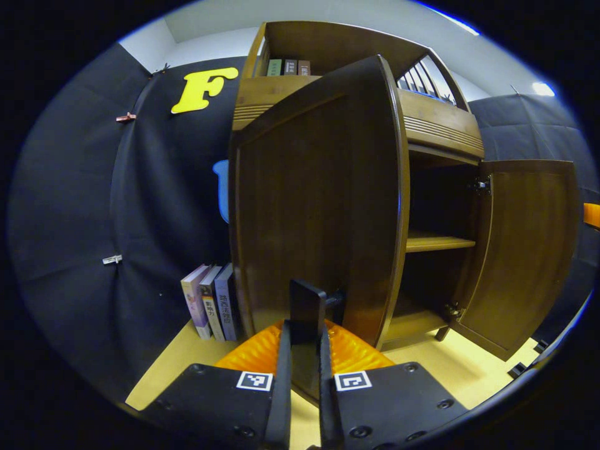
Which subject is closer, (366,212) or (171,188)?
(366,212)

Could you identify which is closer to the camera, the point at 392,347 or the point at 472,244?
the point at 472,244

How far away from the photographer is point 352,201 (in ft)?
0.440

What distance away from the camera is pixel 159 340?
0.666 m

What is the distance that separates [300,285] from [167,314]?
39.70 inches

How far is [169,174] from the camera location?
671 millimetres

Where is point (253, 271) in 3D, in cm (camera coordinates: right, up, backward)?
(-7.5, -8.5, -30.7)

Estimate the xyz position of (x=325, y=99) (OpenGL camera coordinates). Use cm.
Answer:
(2.2, 12.5, -14.2)

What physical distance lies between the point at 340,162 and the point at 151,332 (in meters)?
1.140

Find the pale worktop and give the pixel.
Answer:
[167, 369]

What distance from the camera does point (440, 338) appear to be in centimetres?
41.7

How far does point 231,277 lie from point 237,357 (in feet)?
1.569

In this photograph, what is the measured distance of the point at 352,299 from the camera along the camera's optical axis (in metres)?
0.136

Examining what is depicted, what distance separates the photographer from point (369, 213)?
12.1cm

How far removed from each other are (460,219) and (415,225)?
0.211m

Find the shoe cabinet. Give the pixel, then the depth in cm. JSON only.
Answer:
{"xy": [442, 132], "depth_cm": 30.2}

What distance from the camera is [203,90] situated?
2.100 ft

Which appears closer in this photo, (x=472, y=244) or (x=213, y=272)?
(x=472, y=244)

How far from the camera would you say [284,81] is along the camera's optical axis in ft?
0.965
